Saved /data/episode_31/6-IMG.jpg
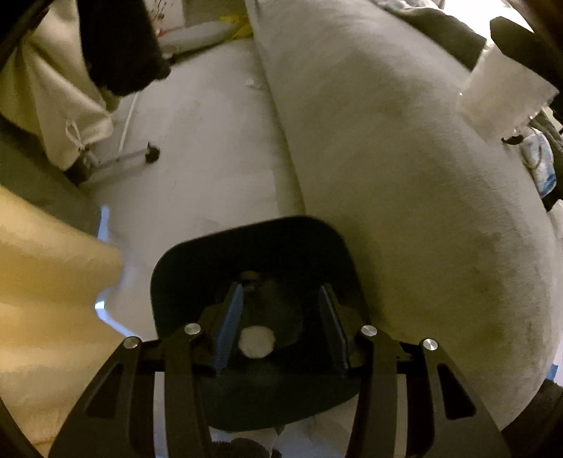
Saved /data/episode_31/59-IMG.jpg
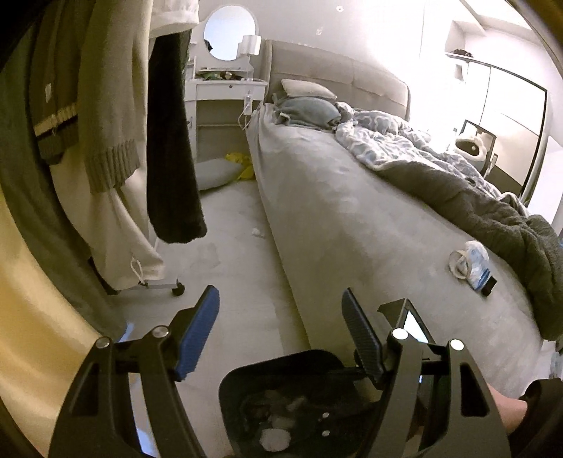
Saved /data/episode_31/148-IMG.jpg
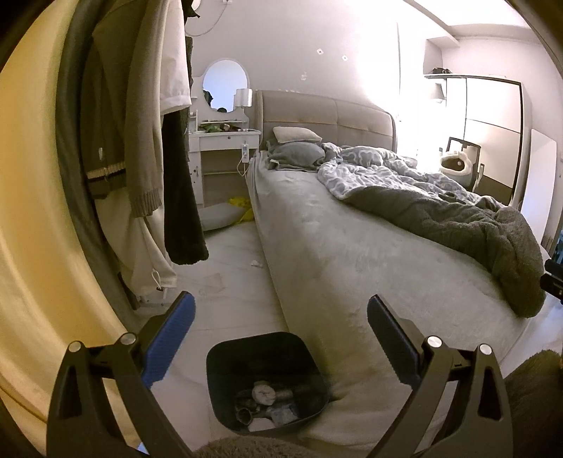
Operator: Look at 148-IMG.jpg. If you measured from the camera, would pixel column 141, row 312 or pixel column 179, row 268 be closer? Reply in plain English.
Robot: Measured from the camera, the closer of pixel column 141, row 312 and pixel column 179, row 268 is pixel column 141, row 312.
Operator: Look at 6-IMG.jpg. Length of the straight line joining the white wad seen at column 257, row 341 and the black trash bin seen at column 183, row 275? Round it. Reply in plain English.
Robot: The estimated distance from the black trash bin seen at column 183, row 275 to the white wad seen at column 257, row 341 is 27 cm.
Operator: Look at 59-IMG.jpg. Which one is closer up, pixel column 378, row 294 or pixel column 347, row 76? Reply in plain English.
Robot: Looking at pixel column 378, row 294 and pixel column 347, row 76, the camera sits closer to pixel column 378, row 294.
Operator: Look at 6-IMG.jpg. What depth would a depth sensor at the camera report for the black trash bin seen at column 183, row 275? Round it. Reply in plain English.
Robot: The black trash bin seen at column 183, row 275 sits 22 cm from the camera.
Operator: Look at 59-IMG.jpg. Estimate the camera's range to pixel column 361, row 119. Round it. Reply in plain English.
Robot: The z-distance from the camera to pixel column 361, row 119 is 132 cm.
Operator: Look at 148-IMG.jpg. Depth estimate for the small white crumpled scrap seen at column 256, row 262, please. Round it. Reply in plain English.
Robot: Relative to the camera, the small white crumpled scrap seen at column 256, row 262 sits at a depth of 116 cm.
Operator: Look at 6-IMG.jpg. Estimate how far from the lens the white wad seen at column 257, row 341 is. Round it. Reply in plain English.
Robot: The white wad seen at column 257, row 341 lies at roughly 41 cm from the camera.
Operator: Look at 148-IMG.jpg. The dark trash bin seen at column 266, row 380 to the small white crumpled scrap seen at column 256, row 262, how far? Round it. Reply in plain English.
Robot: The direct distance between the dark trash bin seen at column 266, row 380 and the small white crumpled scrap seen at column 256, row 262 works out to 70 cm.
